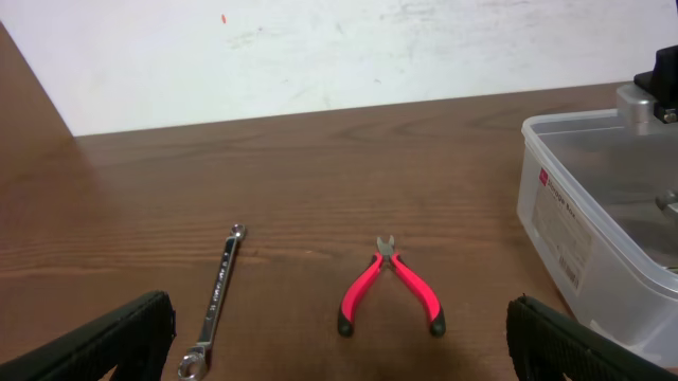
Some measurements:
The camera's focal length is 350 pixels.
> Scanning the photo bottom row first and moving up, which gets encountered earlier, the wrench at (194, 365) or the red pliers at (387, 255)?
the wrench
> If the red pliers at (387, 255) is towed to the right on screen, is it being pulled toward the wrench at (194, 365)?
no
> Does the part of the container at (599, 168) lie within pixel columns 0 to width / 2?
no
